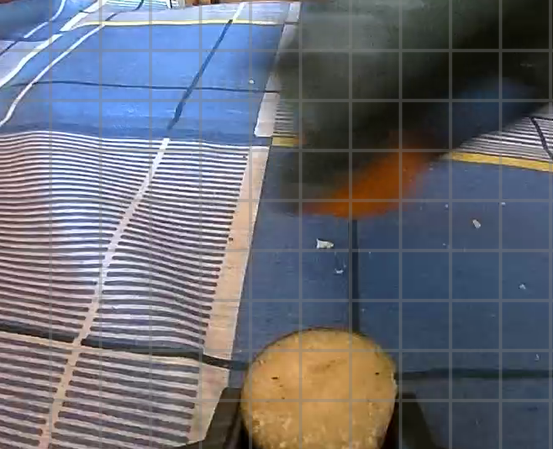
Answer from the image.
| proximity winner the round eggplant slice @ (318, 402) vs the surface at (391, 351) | round eggplant slice @ (318, 402) |
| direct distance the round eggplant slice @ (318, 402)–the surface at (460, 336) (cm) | 6 |
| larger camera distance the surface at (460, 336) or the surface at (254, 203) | surface at (254, 203) |
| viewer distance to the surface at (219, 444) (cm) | 9 |
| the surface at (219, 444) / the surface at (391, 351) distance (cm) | 6 |
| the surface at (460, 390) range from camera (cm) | 13 |
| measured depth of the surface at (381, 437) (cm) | 10 |
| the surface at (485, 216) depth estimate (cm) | 18 |
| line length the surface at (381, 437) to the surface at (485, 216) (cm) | 11 |
